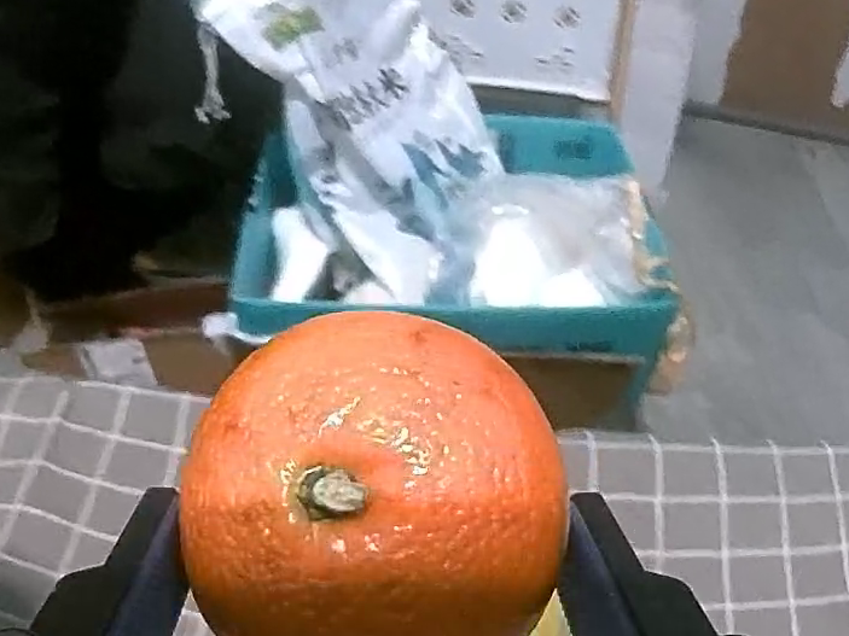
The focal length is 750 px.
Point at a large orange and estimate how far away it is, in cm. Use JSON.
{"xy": [373, 478], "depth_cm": 9.2}
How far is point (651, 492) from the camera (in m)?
0.400
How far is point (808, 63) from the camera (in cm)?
140.8
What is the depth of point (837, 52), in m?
1.370
